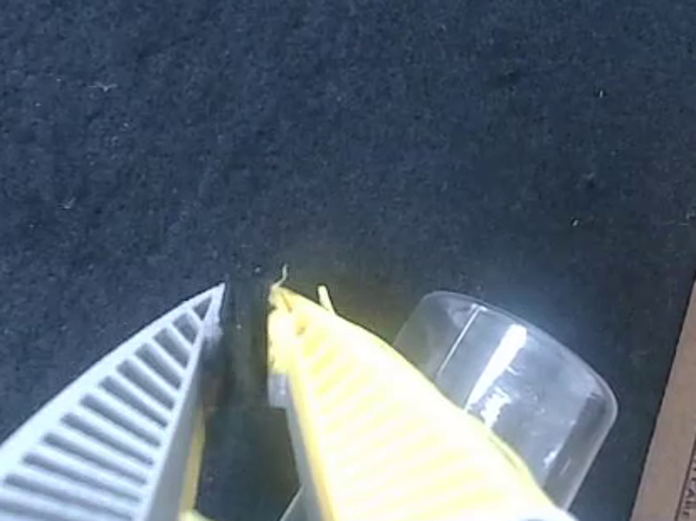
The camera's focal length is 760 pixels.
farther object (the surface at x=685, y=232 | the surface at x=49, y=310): The surface at x=685, y=232.
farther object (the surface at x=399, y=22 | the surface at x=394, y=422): The surface at x=399, y=22.
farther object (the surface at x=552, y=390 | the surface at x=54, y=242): The surface at x=54, y=242.
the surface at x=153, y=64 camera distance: 17.0 cm.
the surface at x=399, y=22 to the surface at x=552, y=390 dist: 9.7 cm.
